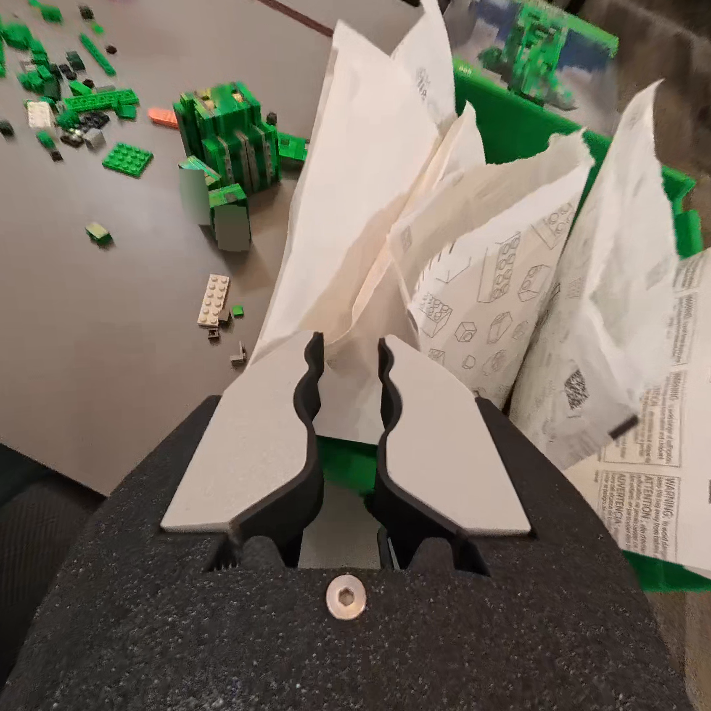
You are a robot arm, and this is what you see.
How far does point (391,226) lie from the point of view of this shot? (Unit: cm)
16 centimeters.
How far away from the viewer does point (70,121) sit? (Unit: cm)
32 centimeters.
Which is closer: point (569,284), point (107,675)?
Point (107,675).
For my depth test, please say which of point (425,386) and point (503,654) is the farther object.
Point (425,386).
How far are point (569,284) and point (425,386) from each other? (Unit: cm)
9 centimeters.
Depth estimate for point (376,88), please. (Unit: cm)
17 centimeters.
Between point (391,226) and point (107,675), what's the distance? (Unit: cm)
16 centimeters.
